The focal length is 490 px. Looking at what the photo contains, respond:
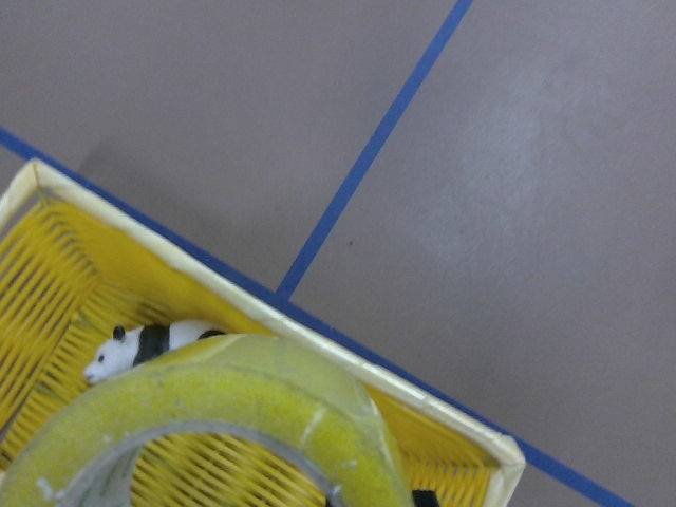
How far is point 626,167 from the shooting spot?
1.275ft

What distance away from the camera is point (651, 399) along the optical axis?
1.109ft

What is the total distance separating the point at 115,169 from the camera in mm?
379

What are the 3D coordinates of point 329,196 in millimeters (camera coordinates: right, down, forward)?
(-7, -42, 376)

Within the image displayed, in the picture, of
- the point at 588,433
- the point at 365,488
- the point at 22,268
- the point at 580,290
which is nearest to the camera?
the point at 365,488

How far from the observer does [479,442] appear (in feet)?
0.751

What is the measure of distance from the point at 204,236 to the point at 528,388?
0.257m

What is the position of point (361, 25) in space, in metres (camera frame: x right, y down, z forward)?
(0.020, -0.196, 0.421)

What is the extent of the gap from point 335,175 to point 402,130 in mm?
68

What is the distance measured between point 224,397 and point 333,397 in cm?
2.7

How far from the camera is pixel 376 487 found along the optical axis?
0.117m

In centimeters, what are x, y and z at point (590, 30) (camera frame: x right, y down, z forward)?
(22.2, -19.5, 42.7)

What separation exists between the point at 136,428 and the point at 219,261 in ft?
0.816

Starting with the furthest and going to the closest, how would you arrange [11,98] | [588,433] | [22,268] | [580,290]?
[11,98], [580,290], [588,433], [22,268]

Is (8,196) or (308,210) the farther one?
(308,210)

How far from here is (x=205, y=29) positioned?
16.41 inches

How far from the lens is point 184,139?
387mm

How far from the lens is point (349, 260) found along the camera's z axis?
0.362 meters

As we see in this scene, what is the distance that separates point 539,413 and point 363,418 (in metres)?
0.257

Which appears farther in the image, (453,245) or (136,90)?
(136,90)

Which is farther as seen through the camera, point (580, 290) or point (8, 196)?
point (580, 290)

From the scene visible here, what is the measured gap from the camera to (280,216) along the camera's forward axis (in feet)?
1.215
